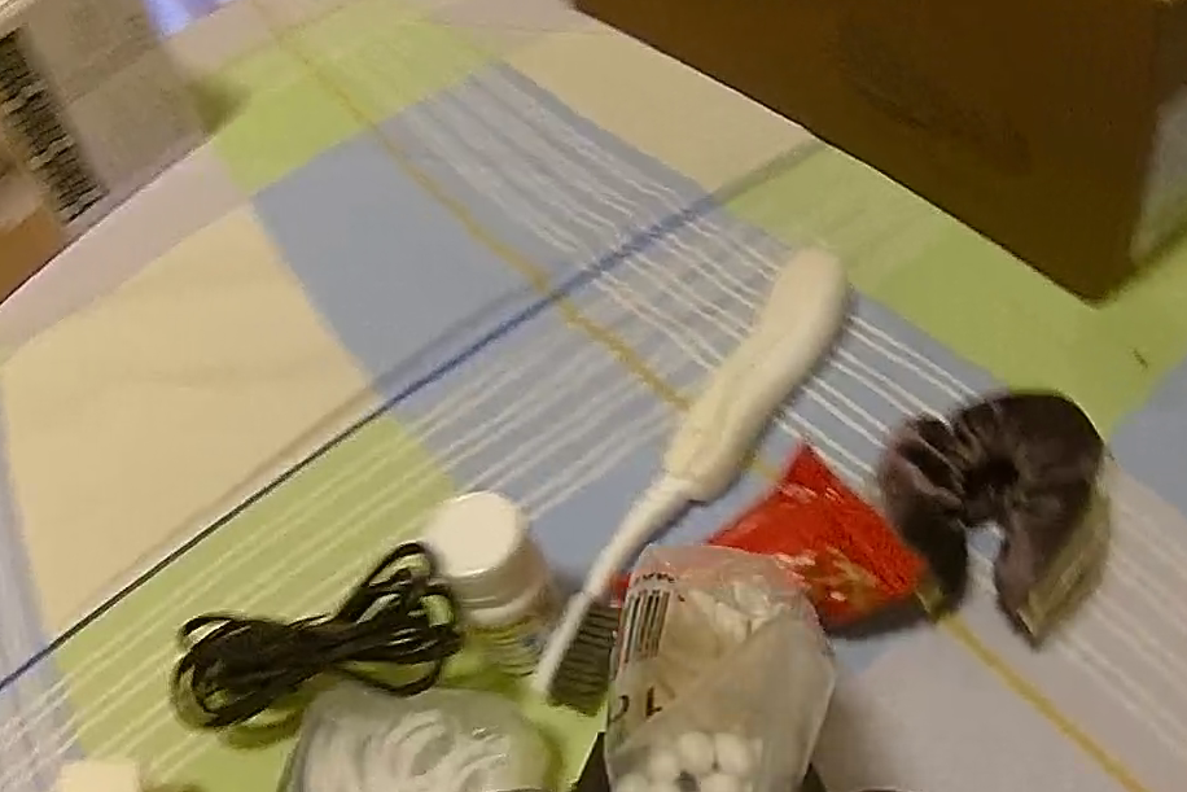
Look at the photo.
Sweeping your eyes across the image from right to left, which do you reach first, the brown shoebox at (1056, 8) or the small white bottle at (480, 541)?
the brown shoebox
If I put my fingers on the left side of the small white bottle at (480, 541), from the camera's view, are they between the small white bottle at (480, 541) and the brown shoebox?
no
